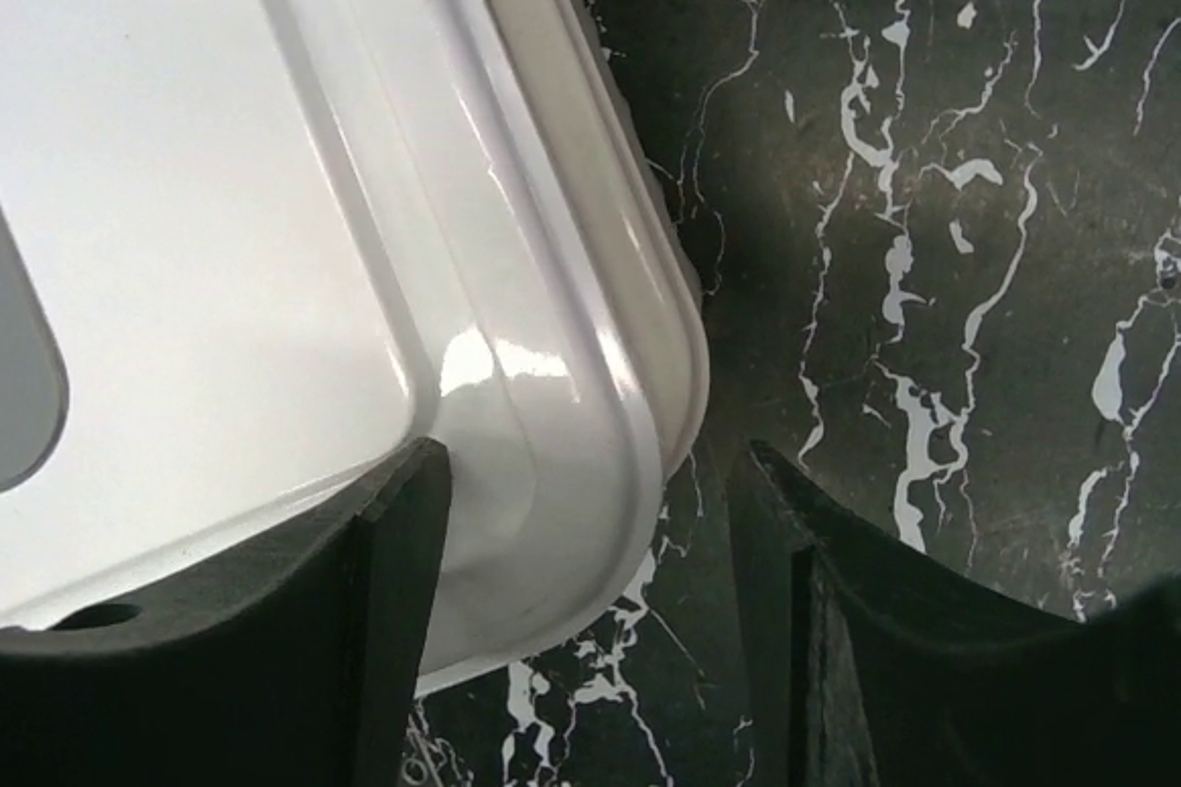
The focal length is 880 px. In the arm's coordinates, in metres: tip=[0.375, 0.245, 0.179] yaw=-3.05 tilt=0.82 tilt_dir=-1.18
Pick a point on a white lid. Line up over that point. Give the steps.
White lid: at (314, 283)
Where the gripper would land: (589, 453)
Offset right in the picture ≈ -0.056 m
Offset up in the picture ≈ 0.029 m
Picture right, in the arm's axes = (cos(yaw), sin(yaw)) = (cos(-3.05), sin(-3.05)) = (-0.996, -0.091)
Picture up, in the arm's axes = (-sin(yaw), cos(yaw)) = (0.091, -0.996)
Move = offset right · picture right + offset up · picture up = -0.056 · (-0.996, -0.091) + 0.029 · (0.091, -0.996) = (0.058, -0.024) m
New position = tip + move = (0.375, 0.245) + (0.058, -0.024) = (0.433, 0.221) m
Distance to move = √(0.058² + (-0.024)²) = 0.063 m
Lined up to begin with (within 0.02 m)? 0.063 ≥ 0.02, so no
